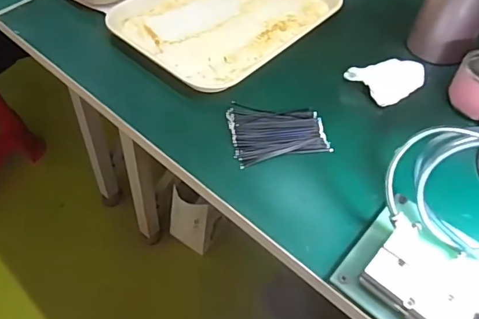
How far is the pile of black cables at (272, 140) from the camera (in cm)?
48.4
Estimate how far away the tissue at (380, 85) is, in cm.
52.6
